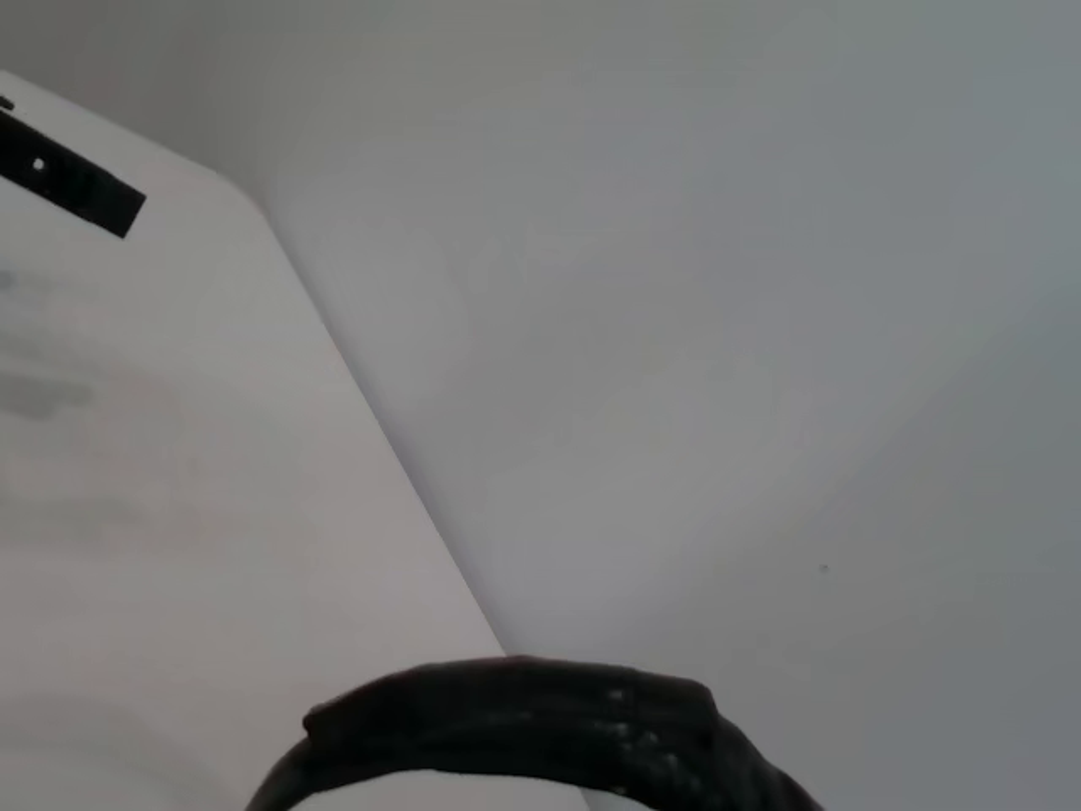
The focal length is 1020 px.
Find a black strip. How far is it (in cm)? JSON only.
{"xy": [68, 181], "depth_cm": 35.0}
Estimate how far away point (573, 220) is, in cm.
57.2
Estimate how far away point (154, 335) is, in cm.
51.0
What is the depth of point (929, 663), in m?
0.425
